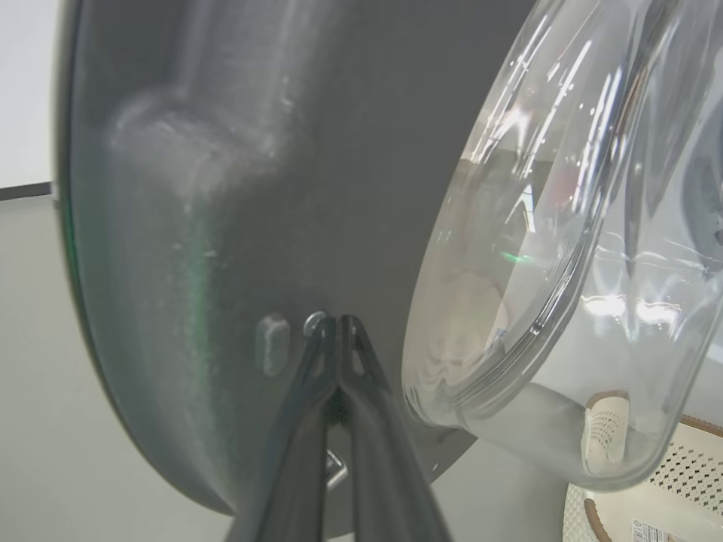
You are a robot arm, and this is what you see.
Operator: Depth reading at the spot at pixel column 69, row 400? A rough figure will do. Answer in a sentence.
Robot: The depth is 60 cm.
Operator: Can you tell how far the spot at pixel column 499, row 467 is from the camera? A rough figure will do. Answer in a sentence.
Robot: Its depth is about 54 cm.
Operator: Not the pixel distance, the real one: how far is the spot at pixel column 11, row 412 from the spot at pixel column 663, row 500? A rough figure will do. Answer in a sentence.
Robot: It's about 98 cm.
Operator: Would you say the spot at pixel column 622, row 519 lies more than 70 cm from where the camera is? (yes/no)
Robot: no
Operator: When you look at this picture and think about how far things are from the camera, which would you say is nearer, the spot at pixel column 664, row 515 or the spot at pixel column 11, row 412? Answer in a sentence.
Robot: The spot at pixel column 664, row 515 sits closer.
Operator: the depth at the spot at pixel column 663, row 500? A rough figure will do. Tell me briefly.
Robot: About 49 cm from the camera.
